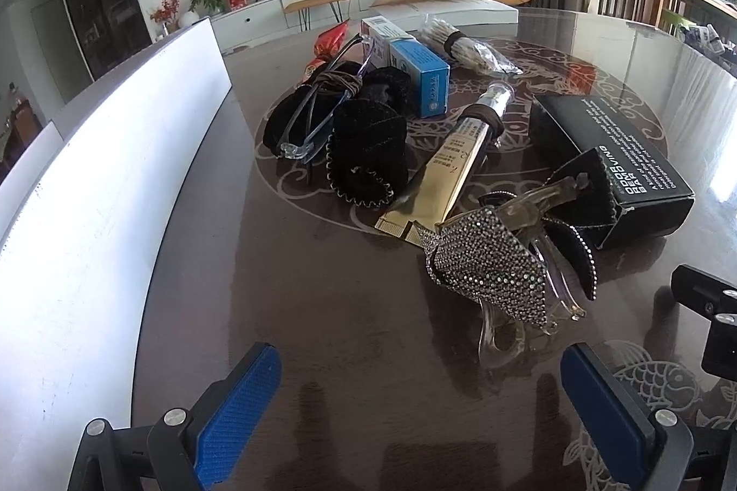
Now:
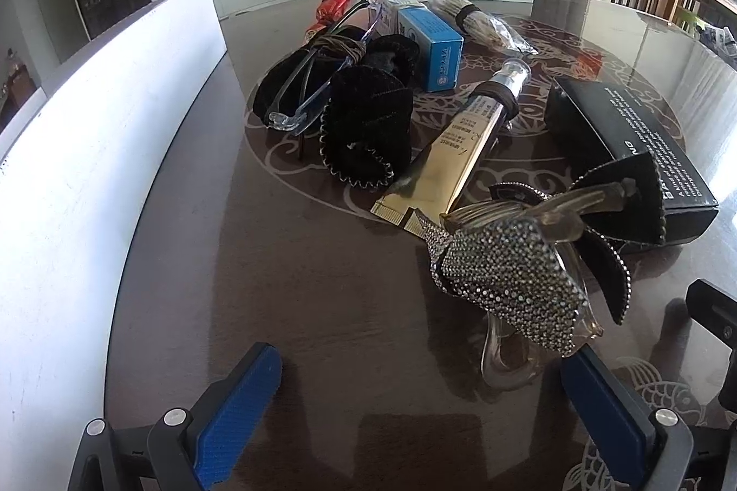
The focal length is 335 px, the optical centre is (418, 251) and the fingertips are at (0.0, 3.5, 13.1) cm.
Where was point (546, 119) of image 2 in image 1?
[530, 134]
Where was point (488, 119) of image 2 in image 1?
[475, 138]
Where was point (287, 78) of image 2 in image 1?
[294, 112]
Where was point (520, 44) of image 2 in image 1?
[505, 66]
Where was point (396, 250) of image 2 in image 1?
[400, 261]
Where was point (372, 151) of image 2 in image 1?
[373, 173]
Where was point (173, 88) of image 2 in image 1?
[185, 123]
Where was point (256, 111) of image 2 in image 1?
[266, 143]
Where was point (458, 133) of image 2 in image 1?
[449, 153]
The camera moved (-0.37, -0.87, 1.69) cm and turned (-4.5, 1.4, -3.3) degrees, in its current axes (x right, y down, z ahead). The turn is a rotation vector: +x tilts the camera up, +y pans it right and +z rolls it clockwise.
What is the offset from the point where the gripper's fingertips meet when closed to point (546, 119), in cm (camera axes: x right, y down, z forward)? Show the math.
In image 1: (530, 134)
Lens distortion: too large to triangulate
Depth by eye ≈ 18.3 cm
Right of the camera ≈ 7.8 cm
Down from the camera ≈ -8.0 cm
From the fingertips = (right, down, depth) − fingertips = (7.8, -8.0, 18.3) − (0.0, 3.5, 13.1) = (7.8, -11.5, 5.2) cm
Between the fingers? no
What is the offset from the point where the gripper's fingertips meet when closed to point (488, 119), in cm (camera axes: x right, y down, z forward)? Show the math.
In image 1: (475, 138)
Lens distortion: too large to triangulate
Depth by eye ≈ 16.2 cm
Right of the camera ≈ 3.7 cm
Down from the camera ≈ -6.9 cm
From the fingertips = (right, down, depth) − fingertips = (3.7, -6.9, 16.2) − (0.0, 3.5, 13.1) = (3.7, -10.4, 3.1) cm
Between the fingers? no
